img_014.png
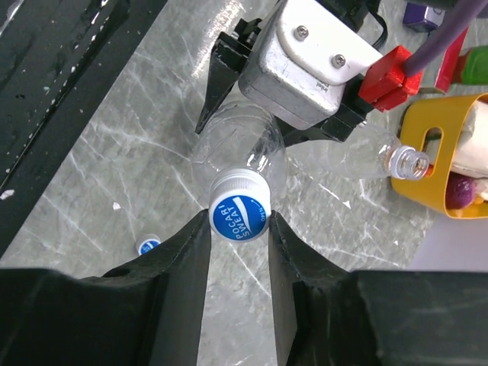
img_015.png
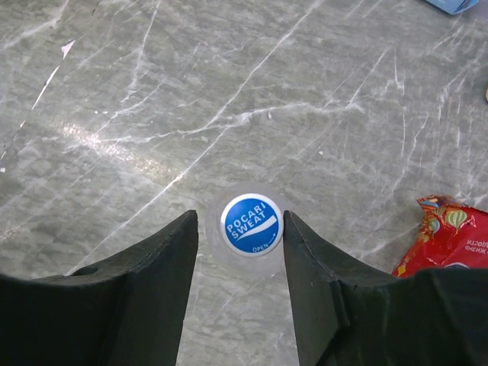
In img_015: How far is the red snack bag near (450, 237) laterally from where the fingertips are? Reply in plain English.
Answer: My estimate is 8.3in to the right.
